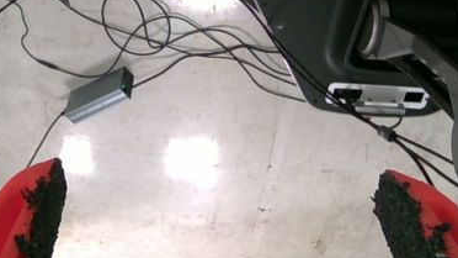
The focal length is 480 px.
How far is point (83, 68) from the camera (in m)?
1.412
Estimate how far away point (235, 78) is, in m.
1.417
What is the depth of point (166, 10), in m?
1.272
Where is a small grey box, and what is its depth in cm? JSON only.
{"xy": [110, 89], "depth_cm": 134.2}
